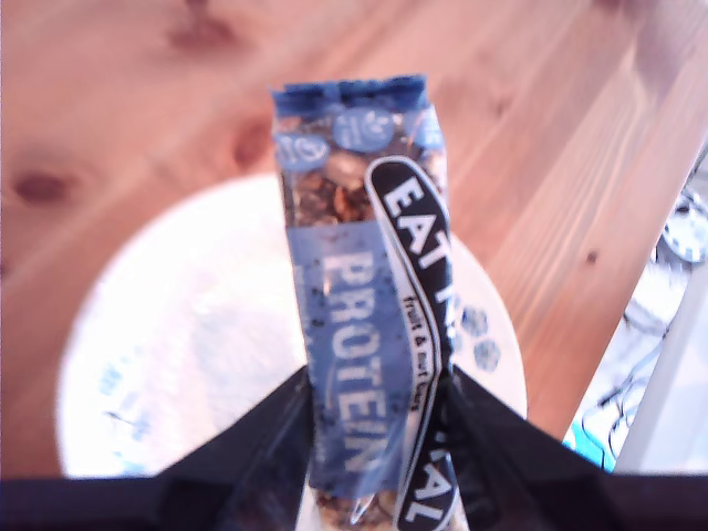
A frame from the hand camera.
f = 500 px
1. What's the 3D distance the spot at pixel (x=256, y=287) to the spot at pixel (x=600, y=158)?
around 23.8 cm
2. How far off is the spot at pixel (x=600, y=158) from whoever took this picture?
around 32.7 cm
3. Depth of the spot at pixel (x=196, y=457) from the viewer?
around 8.6 cm
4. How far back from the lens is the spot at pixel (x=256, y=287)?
around 23.6 cm
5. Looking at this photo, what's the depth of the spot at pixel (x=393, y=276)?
around 10.9 cm
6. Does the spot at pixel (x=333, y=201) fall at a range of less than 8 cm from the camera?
no
